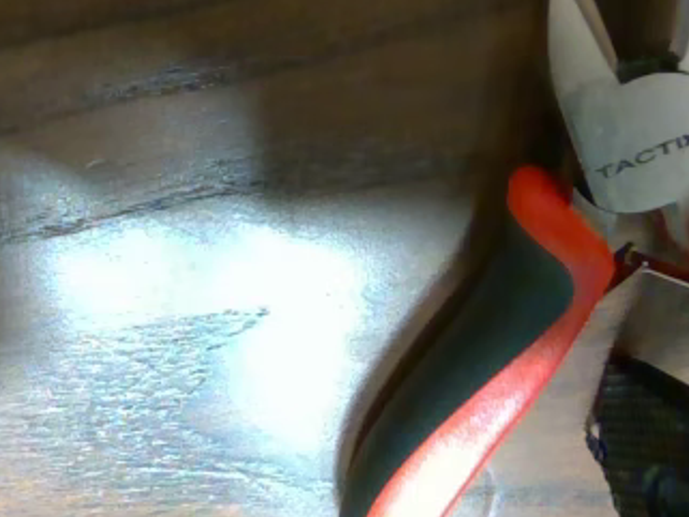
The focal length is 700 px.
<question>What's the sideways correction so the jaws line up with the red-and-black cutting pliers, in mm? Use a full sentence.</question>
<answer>Taken left-right from the claw, the red-and-black cutting pliers is located 42 millimetres to the right.</answer>
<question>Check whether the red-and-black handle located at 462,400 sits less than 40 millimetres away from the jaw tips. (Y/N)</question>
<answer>Y</answer>
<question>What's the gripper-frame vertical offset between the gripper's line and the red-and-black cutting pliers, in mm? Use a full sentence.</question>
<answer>The gripper-frame vertical offset from the gripper line to the red-and-black cutting pliers comes out to 42 millimetres up.</answer>
